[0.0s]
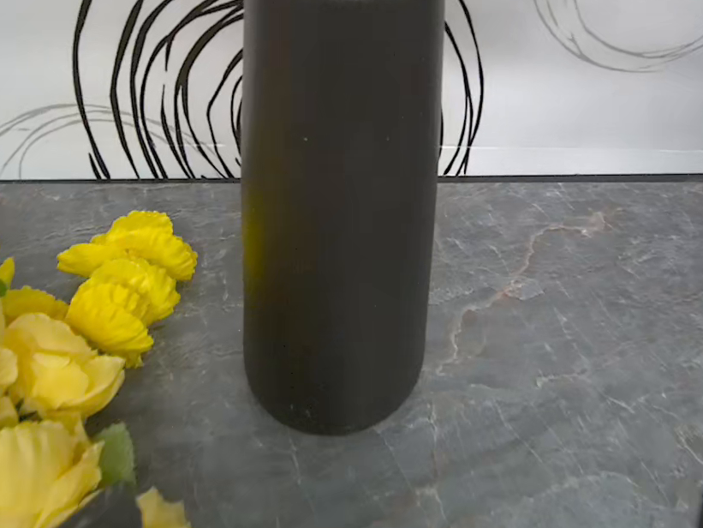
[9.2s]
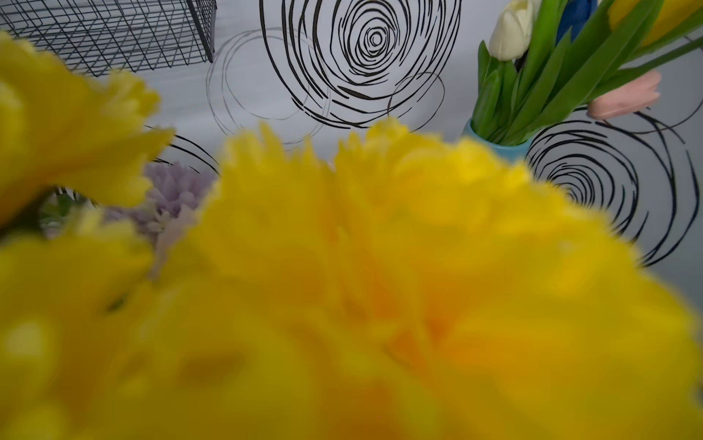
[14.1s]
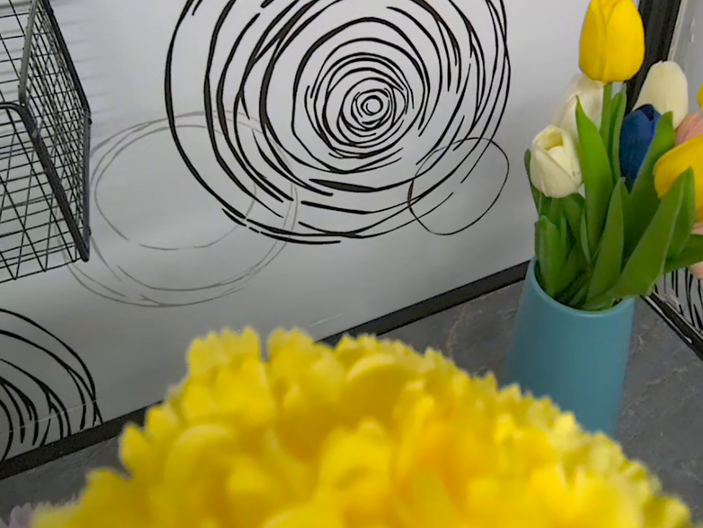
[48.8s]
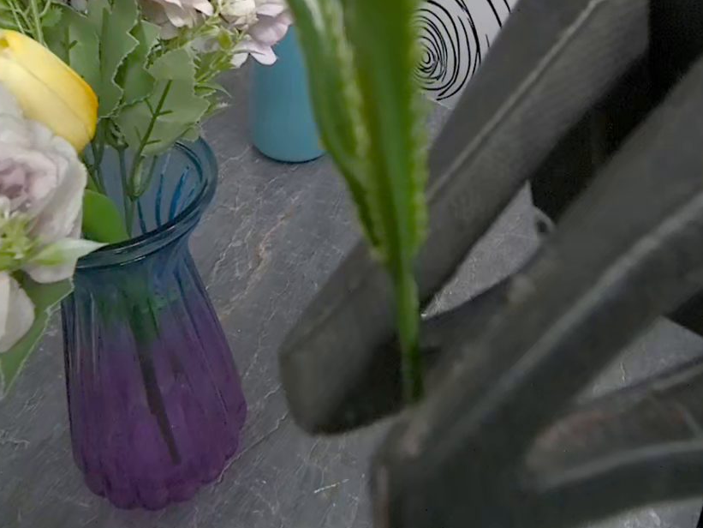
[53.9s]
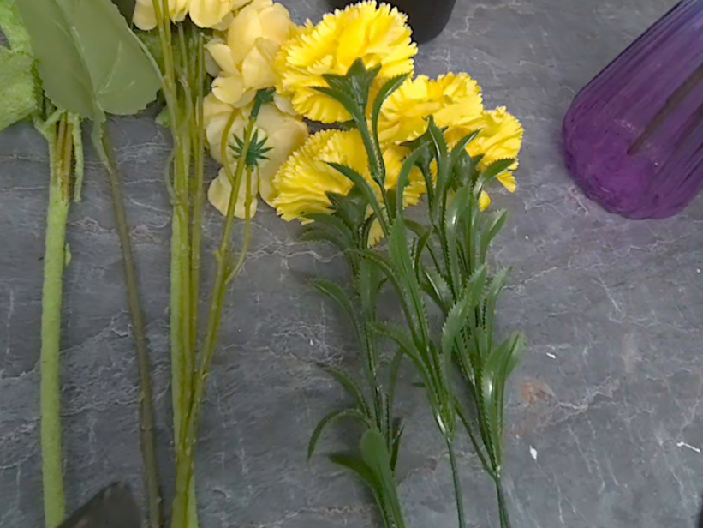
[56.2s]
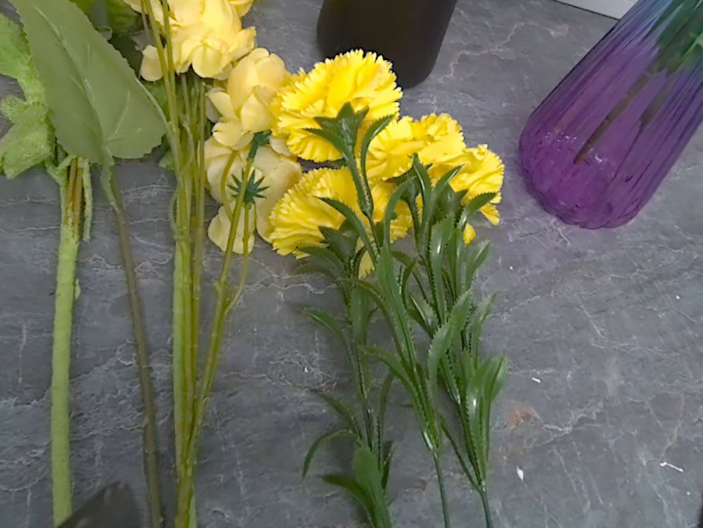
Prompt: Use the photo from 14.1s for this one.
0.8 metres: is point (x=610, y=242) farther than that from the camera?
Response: No

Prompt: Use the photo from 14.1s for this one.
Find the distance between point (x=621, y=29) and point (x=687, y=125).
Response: ~0.056 metres

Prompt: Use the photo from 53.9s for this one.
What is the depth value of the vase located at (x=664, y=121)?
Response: ~0.323 metres

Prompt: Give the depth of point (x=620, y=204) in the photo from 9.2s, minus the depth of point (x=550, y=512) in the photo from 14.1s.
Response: 0.323 metres

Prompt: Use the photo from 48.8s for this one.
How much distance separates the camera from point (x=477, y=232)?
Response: ~0.082 metres

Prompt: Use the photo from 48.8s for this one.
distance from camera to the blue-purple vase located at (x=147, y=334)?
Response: ~0.324 metres

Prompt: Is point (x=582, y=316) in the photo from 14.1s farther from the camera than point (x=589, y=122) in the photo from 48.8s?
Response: Yes

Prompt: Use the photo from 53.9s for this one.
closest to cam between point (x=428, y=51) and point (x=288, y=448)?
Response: Point (x=288, y=448)

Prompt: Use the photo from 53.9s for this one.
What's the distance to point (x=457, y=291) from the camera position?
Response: ~0.274 metres

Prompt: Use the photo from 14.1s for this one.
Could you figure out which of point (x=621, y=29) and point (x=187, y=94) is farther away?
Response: Point (x=187, y=94)

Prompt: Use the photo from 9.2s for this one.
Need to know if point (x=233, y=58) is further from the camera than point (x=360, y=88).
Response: No

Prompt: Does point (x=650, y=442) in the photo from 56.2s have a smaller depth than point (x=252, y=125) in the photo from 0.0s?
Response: No

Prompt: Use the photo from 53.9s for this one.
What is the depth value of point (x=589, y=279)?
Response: ~0.357 metres

